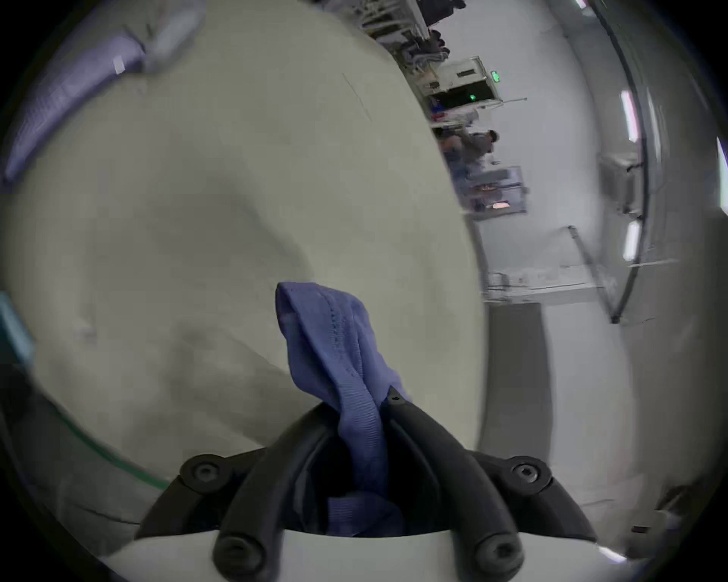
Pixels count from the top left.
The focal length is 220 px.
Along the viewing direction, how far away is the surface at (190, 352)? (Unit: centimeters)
Looks like 11.7cm.
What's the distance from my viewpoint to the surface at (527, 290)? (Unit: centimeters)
Maybe 648.5cm.
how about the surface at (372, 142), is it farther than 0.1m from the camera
yes
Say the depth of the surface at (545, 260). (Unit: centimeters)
It's roughly 633.1cm from the lens.
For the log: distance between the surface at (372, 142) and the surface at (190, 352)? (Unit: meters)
~0.451m
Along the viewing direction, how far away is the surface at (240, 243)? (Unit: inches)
6.3in or so.
